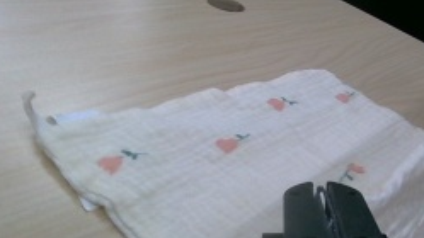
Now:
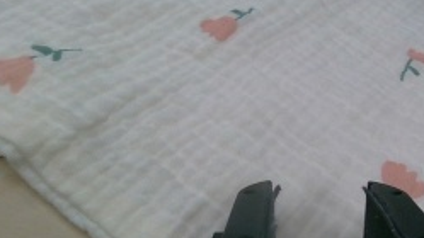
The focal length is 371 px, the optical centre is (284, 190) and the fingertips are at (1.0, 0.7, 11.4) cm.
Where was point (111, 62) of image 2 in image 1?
[162, 161]
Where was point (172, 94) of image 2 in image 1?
[194, 181]
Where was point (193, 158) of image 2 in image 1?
[199, 217]
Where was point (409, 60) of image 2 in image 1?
[347, 170]
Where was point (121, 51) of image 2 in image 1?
[168, 156]
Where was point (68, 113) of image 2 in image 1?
[137, 187]
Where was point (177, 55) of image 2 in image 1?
[200, 159]
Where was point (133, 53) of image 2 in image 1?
[175, 157]
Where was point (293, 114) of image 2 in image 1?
[263, 199]
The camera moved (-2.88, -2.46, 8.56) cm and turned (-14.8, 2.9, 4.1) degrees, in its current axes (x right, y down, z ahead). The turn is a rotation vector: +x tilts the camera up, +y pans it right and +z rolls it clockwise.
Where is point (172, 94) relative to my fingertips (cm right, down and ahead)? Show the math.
Same point in image 1: (194, 181)
Lens distortion: small
With the camera's turn undone = (194, 181) rotated by (14.8, -2.9, -4.1) degrees = (166, 89)
Parallax in x = 166 − 172 = -6 px, too small to triangulate
Depth ≈ 12.5 cm
Right of the camera = (x − centre x) × depth ÷ focal length = (172 − 284) × 12.5 ÷ 371 = -3.8 cm
Down from the camera = (y − centre y) × depth ÷ focal length = (94 − 190) × 12.5 ÷ 371 = -3.2 cm
From the fingertips = (right, down, depth) − fingertips = (-3.8, -3.2, 12.5) − (1.0, 0.7, 11.4) = (-4.8, -3.9, 1.1) cm
If I closed now, would that point be between the fingertips? no
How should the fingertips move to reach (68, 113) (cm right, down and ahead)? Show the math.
Same point in image 1: (137, 187)
Lens distortion: small
With the camera's turn undone = (137, 187) rotated by (14.8, -2.9, -4.1) degrees = (106, 100)
Parallax in x = 106 − 68 = 38 px
Pixels from centre = 106 − 284 = -178 px
Depth = (focal length × move right − pixels from centre × move ahead) ÷ parallax = (371 × (-2.88) − (-178) × 8.56) ÷ 38 = (-1068.48 − (-1523.68)) ÷ 38 = 455.2 ÷ 38 = 12.0 cm
Right of the camera = (x − centre x) × depth ÷ focal length = (68 − 284) × 12.0 ÷ 371 = -7.0 cm
Down from the camera = (y − centre y) × depth ÷ focal length = (113 − 190) × 12.0 ÷ 371 = -2.5 cm
From the fingertips = (right, down, depth) − fingertips = (-7.0, -2.5, 12.0) − (1.0, 0.7, 11.4) = (-8.0, -3.2, 0.6) cm
If I closed now, would that point be between the fingertips? no
